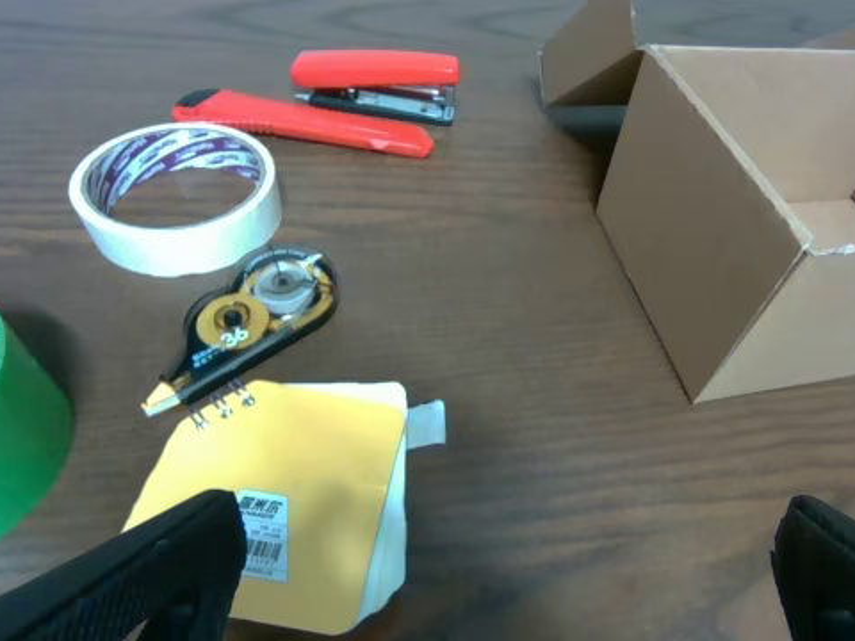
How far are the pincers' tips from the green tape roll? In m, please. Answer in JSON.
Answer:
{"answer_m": 0.184}
